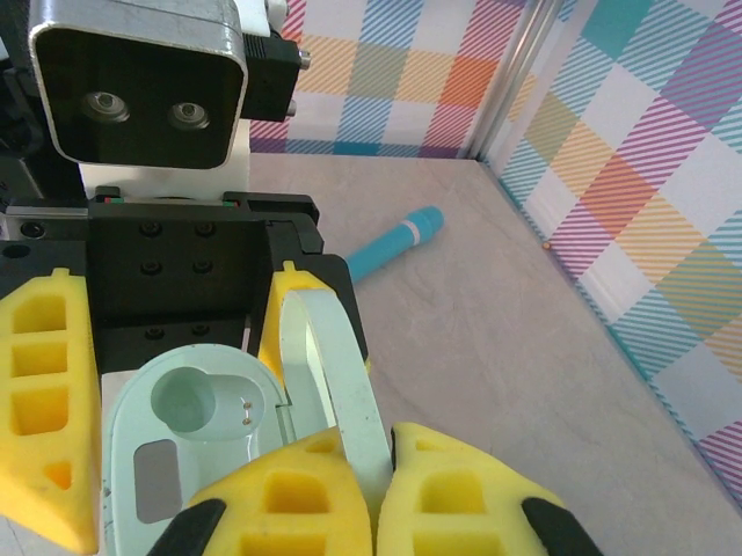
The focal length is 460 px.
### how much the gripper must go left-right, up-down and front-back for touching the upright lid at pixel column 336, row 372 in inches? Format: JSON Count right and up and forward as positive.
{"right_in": -0.3, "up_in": 0.8, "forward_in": 0.0}

